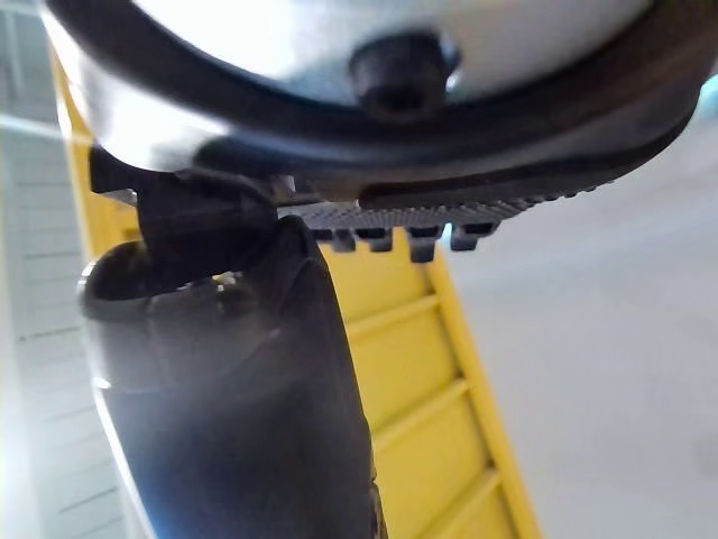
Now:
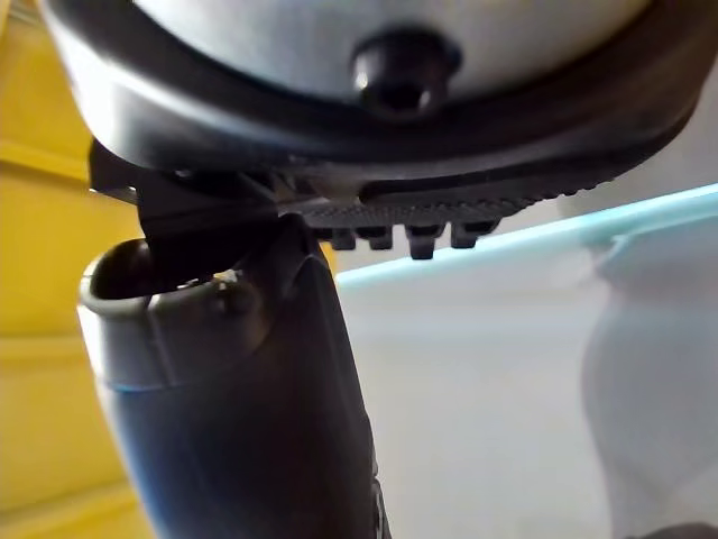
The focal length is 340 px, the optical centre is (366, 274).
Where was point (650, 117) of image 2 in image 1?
on the gripper
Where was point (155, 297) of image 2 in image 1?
on the gripper
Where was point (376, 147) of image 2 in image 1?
moved
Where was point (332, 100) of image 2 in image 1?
moved
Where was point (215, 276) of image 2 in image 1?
on the gripper
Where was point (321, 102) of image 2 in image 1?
moved
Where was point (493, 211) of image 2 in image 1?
on the gripper
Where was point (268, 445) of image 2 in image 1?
on the gripper
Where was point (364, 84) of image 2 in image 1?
moved
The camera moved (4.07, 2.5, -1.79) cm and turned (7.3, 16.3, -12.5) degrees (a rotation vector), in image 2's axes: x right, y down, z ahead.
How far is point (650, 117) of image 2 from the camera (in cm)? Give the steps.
Same point in image 1: it moves with the camera, so can't triangulate
Depth ≈ 6.9 cm
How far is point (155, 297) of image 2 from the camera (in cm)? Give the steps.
Same point in image 1: it moves with the camera, so can't triangulate
Depth ≈ 4.5 cm
